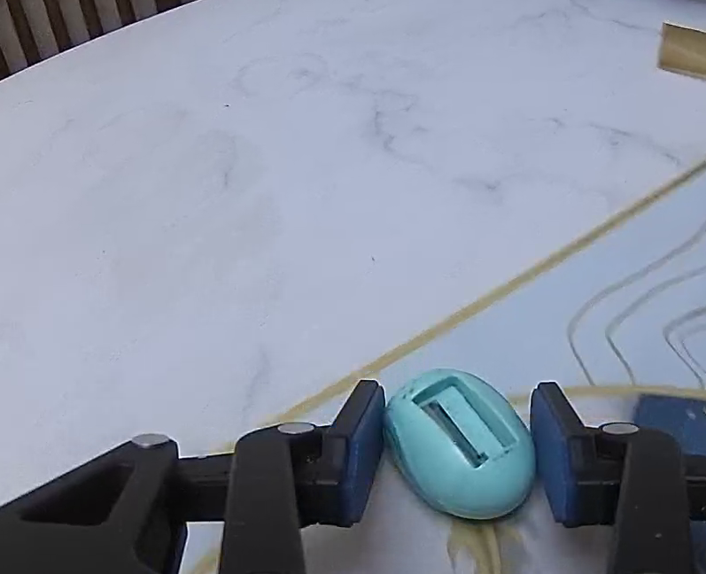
Between the point at 105,63 and the point at 27,207, the nearer to the camera turns out to be the point at 27,207.
Relative to the camera, the point at 138,58 is deeper than the point at 457,438 by 202 millimetres.
The distance from the camera to the point at 632,15 is 321 millimetres.
The range from the camera to the point at 333,44 is 325 millimetres.
The 3D distance between the point at 333,44 and the point at 138,58 comes to 114 millimetres.
The range from the camera to the point at 577,22 is 319 millimetres.
Measured in 3D, the distance from the point at 105,63 to the point at 457,438 is 307 millimetres.
